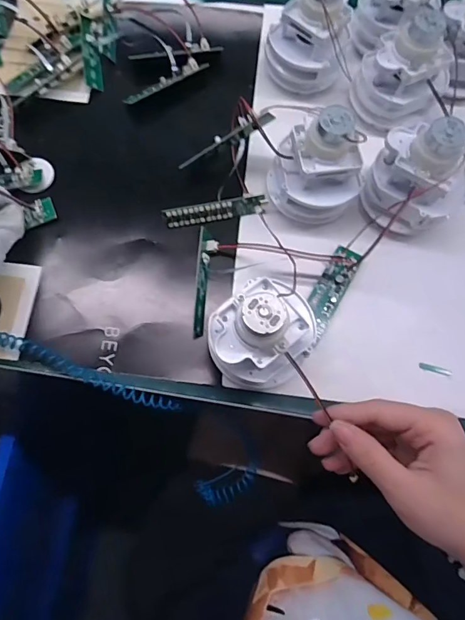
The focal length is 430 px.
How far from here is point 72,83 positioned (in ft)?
1.25

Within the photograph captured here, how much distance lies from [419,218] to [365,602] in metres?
0.26

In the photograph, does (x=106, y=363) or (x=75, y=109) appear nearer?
(x=106, y=363)

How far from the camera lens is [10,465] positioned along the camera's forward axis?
1.529 ft

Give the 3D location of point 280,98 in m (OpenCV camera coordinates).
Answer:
(0.043, -0.195, 0.389)

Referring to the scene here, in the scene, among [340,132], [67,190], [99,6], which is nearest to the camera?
[340,132]

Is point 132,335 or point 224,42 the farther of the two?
point 224,42

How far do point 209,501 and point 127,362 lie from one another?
188mm

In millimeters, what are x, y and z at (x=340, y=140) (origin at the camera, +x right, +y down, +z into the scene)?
(71, -114, 288)

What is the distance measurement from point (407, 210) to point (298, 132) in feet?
0.33

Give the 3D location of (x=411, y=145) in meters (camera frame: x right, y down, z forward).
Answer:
(0.123, -0.116, 0.304)

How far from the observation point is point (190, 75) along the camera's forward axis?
38.0 cm

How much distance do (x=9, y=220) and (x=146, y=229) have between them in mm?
104

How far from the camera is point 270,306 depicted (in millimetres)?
248

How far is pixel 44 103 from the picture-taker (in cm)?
37.5

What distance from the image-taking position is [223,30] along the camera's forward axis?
1.334 feet

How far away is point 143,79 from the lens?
1.272 feet

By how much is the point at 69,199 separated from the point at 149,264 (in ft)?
0.30

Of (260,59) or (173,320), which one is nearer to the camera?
(173,320)

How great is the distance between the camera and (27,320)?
0.32 meters

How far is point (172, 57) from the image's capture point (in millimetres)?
378

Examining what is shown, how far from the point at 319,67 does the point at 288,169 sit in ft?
0.35

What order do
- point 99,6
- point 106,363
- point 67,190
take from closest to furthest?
point 106,363 < point 67,190 < point 99,6
